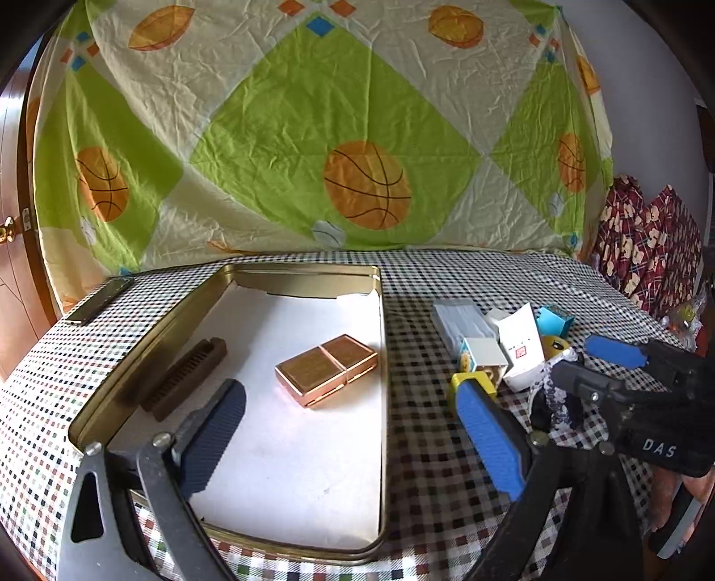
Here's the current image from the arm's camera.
Which is closest to the camera between the surface at x=504, y=158 and the surface at x=162, y=331? The surface at x=162, y=331.
What's the camera's distance to the surface at x=397, y=221? Use cm. 47.4 centimetres.
is the surface at x=275, y=512 closer than 20 centimetres to the camera
Reply YES or NO. YES.
i need the depth for the surface at x=286, y=336
Use cm. 27.1 centimetres.
